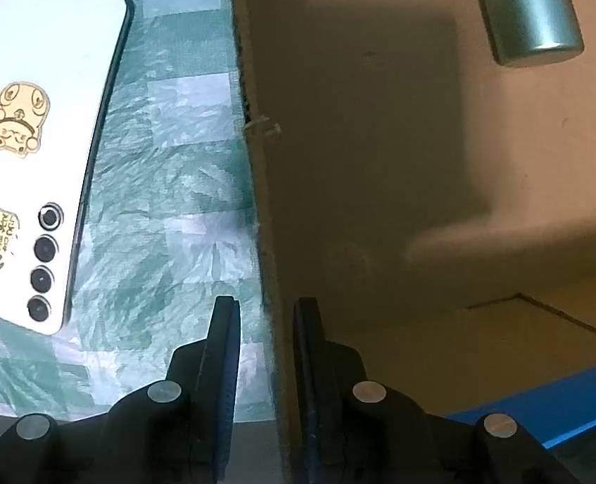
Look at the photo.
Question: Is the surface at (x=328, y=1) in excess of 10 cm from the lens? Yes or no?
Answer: Yes.

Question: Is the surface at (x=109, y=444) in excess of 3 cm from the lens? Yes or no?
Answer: Yes.

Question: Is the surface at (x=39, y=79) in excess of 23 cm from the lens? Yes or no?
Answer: No.

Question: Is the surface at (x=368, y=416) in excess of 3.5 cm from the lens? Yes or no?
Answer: Yes.

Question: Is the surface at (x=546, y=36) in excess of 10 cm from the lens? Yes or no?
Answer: Yes.

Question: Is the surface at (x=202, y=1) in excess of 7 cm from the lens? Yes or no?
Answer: Yes.

